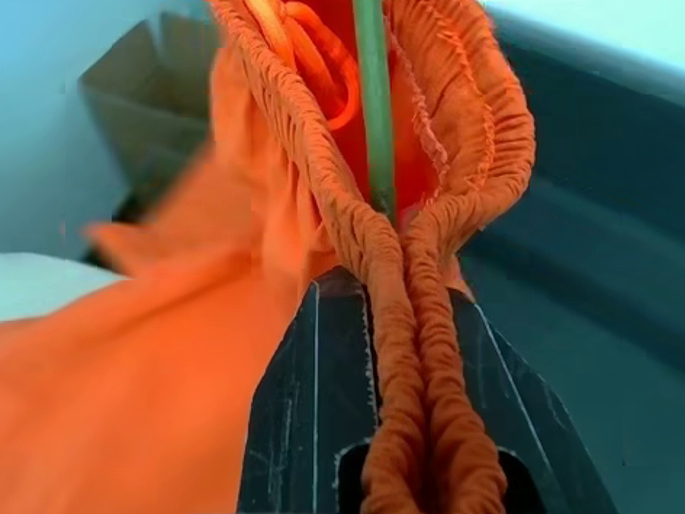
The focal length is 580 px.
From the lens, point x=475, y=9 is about 12 cm away.
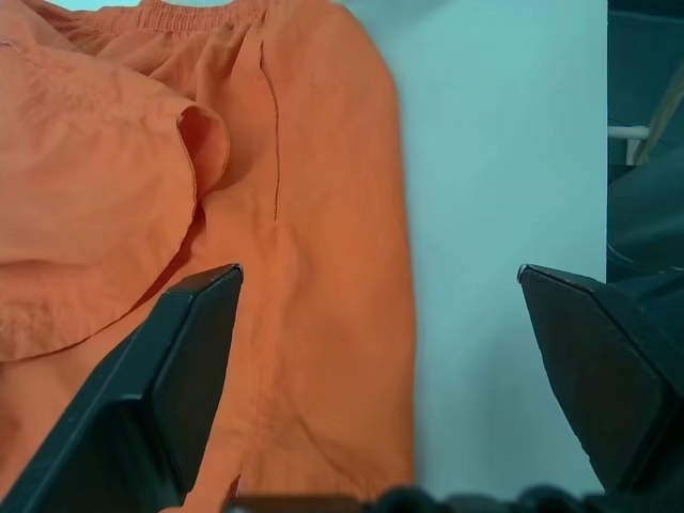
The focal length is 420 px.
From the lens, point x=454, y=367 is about 16 cm away.
